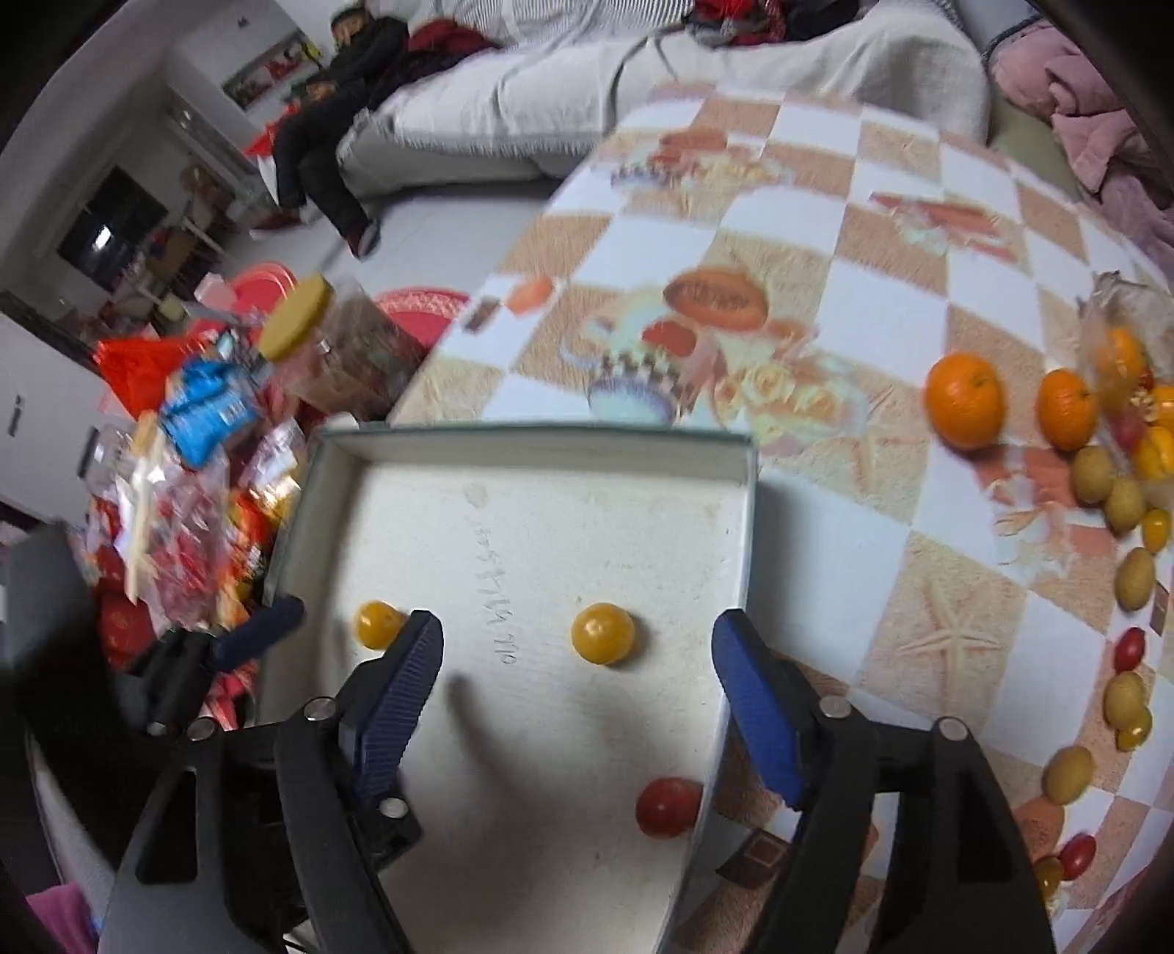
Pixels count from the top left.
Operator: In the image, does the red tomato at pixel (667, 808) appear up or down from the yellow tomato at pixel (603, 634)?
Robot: Down.
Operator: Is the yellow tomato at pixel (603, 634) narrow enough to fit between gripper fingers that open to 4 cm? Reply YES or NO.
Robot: YES.
